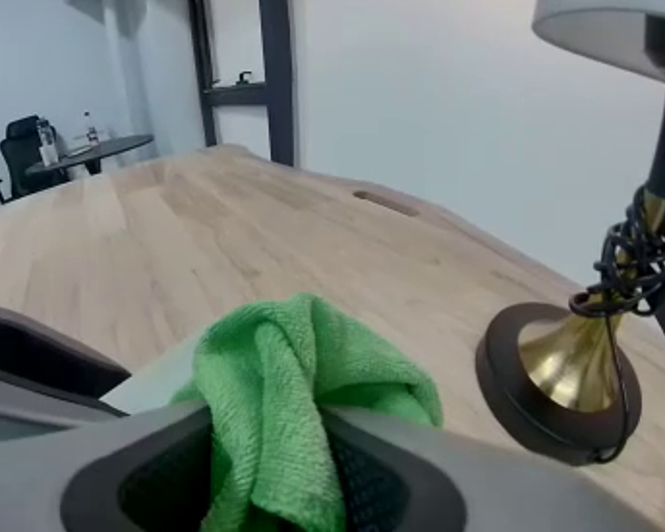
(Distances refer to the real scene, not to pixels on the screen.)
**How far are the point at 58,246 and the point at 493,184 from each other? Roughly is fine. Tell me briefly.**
889 millimeters or so.

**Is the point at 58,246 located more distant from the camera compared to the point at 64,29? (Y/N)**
N.

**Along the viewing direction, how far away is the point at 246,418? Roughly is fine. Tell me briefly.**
Approximately 82 millimeters.

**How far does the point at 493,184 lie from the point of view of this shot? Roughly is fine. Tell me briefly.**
Close to 673 millimeters.

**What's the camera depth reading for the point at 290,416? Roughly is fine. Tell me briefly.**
It's roughly 81 millimeters from the lens.

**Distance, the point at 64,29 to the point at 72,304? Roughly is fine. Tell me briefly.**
Around 2903 millimeters, point to point.

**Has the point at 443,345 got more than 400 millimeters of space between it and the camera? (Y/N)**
N.

